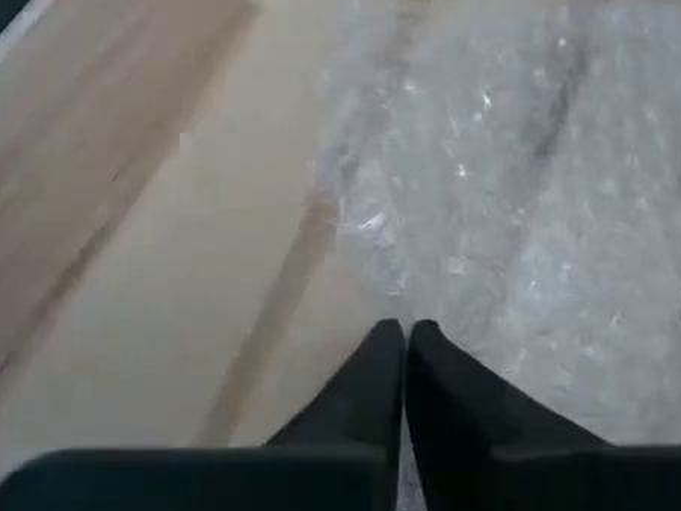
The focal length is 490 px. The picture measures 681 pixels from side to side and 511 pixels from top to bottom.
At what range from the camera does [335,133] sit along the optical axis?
0.12 metres

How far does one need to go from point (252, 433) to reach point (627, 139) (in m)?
0.12

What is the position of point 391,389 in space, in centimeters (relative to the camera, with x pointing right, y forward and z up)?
(0.8, 7.2, -2.0)

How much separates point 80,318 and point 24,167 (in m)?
0.04

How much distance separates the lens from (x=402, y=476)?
0.10 metres

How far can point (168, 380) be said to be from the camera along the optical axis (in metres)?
0.10

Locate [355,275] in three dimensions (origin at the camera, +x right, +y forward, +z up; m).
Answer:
(0.004, 0.113, -0.005)

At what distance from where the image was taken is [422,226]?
11.7 cm

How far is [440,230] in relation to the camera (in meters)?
0.12

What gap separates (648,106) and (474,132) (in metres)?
0.05

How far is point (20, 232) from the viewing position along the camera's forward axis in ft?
0.36

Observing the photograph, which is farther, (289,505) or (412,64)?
(412,64)

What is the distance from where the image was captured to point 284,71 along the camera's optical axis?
12.6 centimetres

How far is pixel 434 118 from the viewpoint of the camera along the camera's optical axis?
12.5 centimetres

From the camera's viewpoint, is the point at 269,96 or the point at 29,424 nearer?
the point at 29,424

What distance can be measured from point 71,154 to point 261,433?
0.08 metres

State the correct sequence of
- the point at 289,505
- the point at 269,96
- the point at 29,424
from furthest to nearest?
the point at 269,96 → the point at 29,424 → the point at 289,505
